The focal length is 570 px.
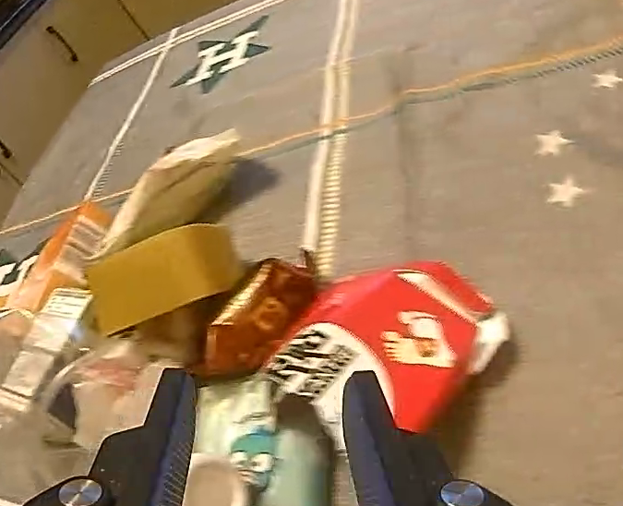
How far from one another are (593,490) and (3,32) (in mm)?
1462

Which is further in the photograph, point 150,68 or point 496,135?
point 150,68

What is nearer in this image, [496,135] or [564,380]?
[564,380]

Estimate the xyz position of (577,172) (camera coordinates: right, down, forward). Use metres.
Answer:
(0.119, -0.035, 0.231)

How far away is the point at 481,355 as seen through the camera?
18.8 centimetres

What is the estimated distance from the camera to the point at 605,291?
19.3cm

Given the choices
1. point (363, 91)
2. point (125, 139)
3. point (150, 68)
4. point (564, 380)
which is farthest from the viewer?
point (150, 68)

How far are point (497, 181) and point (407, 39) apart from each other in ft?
0.523

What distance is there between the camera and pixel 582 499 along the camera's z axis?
0.152m

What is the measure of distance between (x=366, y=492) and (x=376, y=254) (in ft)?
0.566

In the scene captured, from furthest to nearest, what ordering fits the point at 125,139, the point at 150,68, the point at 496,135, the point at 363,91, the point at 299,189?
the point at 150,68, the point at 125,139, the point at 363,91, the point at 299,189, the point at 496,135

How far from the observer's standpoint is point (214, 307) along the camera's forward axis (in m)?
0.238

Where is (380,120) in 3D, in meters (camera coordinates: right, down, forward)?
(0.041, -0.076, 0.319)

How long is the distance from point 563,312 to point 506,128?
11.1 centimetres

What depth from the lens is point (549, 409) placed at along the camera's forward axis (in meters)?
0.177

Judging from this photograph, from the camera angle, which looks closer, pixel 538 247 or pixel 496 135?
pixel 538 247

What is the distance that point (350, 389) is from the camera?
115mm

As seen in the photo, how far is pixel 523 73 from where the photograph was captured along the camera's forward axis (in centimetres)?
28.8

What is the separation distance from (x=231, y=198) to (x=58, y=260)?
0.114 meters

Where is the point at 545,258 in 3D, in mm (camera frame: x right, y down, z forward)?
(95, 2, 214)

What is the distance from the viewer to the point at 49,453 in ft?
0.871

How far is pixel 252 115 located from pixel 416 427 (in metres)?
0.281

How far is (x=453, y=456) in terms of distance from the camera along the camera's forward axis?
183mm
